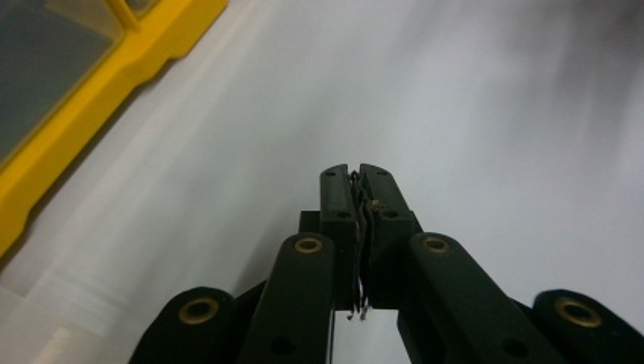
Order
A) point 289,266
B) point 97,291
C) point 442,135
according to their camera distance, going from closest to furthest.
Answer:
1. point 289,266
2. point 97,291
3. point 442,135

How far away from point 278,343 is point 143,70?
0.537ft

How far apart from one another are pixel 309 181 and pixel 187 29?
0.109m

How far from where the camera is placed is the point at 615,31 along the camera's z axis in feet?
0.656

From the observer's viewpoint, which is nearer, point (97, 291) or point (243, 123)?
point (97, 291)

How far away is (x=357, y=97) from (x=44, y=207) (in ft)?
0.530

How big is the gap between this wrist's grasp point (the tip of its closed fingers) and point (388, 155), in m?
0.061

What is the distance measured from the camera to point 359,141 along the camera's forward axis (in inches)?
6.63

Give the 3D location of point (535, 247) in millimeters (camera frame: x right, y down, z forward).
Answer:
(98, 30, 149)

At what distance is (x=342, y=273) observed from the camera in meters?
0.081

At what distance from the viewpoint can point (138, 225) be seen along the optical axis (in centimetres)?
14.9

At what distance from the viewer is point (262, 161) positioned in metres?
0.163

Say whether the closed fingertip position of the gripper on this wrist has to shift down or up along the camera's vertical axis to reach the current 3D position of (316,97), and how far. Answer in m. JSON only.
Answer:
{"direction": "up", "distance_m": 0.052}

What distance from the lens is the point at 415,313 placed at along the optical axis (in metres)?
0.071

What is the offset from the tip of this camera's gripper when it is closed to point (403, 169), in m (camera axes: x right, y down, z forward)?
(0.030, -0.013, 0.050)

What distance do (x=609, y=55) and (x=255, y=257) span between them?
0.759 ft

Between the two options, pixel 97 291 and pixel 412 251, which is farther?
pixel 97 291

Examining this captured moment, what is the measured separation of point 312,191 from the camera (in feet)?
0.517

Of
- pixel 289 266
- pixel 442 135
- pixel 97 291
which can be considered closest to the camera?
pixel 289 266

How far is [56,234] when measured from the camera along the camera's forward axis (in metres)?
0.147

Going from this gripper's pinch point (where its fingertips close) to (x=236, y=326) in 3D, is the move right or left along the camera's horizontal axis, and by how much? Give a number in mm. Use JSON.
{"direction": "left", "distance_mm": 26}

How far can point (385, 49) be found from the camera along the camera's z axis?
0.631ft

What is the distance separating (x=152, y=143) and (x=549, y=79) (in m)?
0.219

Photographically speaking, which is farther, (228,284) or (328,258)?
(228,284)

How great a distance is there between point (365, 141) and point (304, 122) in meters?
0.033

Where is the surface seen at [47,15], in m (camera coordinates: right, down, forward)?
(-0.107, -0.065, 0.128)

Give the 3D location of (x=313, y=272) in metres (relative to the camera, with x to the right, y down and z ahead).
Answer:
(-0.001, 0.018, 0.065)
